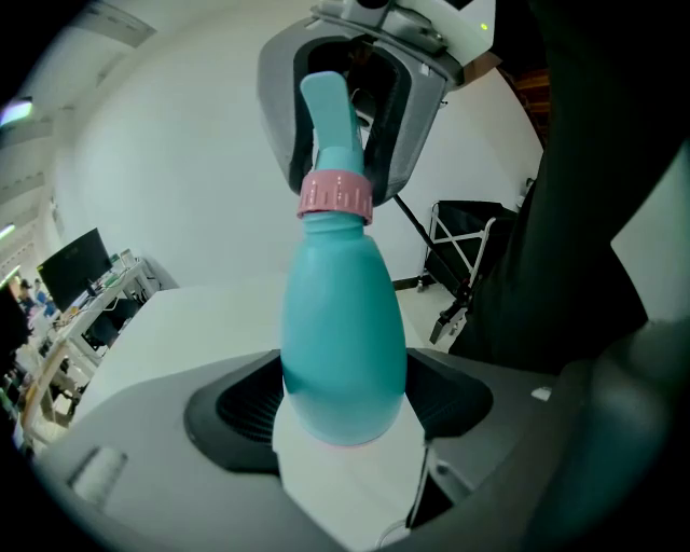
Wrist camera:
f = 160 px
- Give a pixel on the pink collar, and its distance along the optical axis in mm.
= (334, 196), 57 mm
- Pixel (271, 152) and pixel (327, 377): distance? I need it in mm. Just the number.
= 1123
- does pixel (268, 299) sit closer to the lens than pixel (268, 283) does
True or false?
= True.
